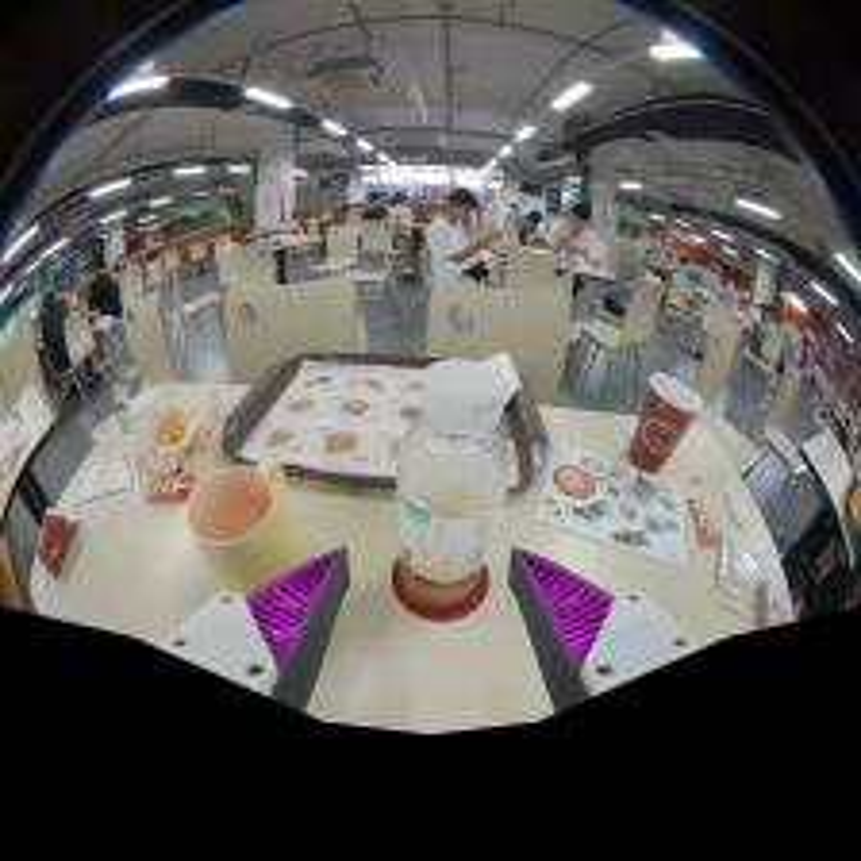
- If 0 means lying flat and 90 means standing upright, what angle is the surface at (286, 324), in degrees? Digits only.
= 76
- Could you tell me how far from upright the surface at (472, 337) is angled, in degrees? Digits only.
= 15
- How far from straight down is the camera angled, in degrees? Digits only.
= 51
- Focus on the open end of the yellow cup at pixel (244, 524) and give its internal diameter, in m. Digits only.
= 0.080
